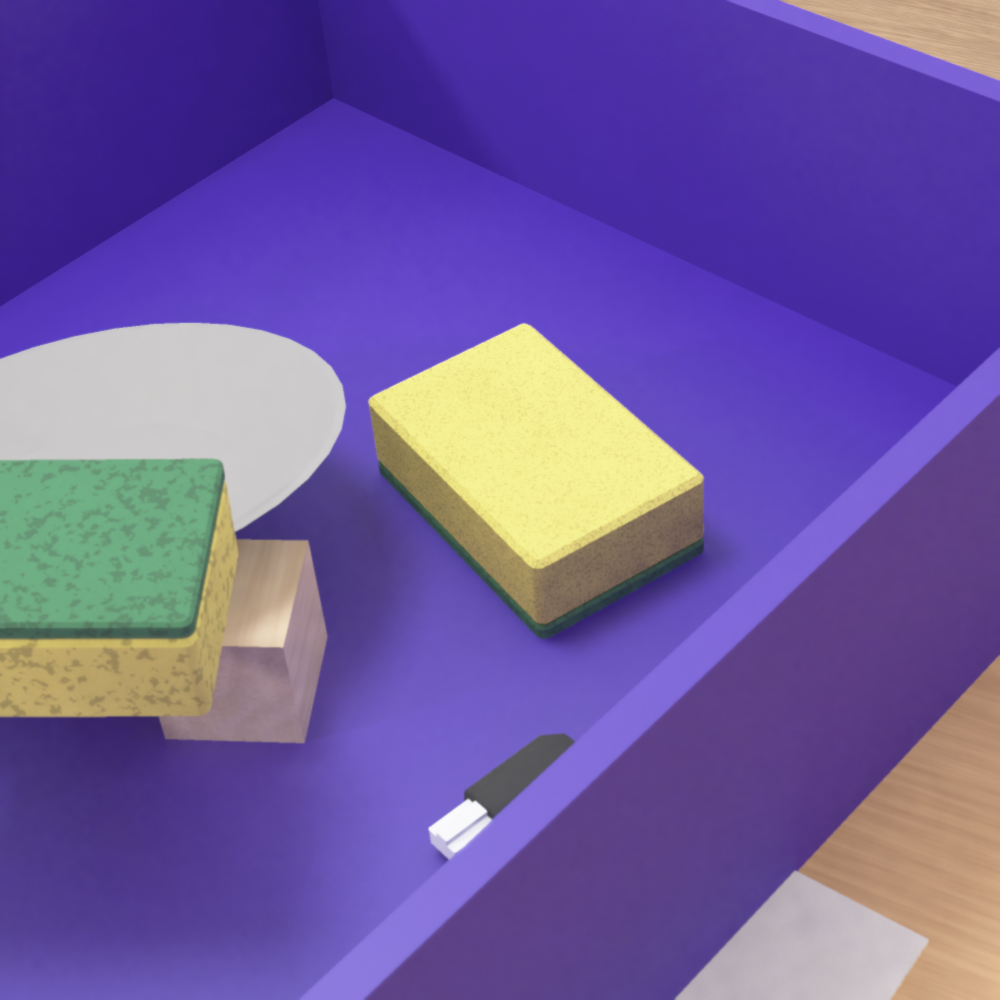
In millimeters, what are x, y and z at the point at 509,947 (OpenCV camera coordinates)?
(2, 98, 438)

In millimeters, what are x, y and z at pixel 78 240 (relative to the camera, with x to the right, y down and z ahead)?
(-166, -102, 783)

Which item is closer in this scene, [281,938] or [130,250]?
[281,938]

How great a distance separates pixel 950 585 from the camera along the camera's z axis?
0.55 meters

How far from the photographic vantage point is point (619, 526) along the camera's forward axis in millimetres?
609

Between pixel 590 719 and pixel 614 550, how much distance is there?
54mm

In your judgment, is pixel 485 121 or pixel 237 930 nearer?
pixel 237 930

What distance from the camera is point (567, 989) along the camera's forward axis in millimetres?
472

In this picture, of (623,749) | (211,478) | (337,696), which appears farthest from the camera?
(337,696)

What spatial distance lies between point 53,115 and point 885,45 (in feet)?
1.02

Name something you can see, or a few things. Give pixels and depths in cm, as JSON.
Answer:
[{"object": "sponge", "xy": [538, 478], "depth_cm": 62.4}]

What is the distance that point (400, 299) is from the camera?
752 mm

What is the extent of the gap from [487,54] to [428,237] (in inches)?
2.90

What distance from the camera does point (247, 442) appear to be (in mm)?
637

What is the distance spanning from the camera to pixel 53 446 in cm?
65.7

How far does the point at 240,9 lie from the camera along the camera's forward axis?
0.79 metres

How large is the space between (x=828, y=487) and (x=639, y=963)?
216mm

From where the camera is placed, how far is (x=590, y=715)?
1.962 feet
